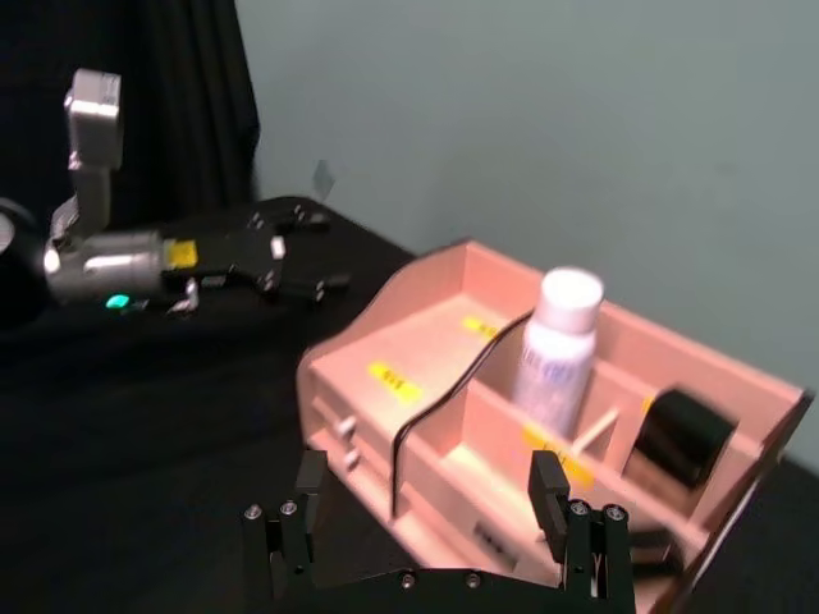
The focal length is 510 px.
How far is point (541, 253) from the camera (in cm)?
57.4
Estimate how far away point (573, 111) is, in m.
0.487
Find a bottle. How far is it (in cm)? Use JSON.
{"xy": [558, 338], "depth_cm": 28.9}
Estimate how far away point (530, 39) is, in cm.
49.5
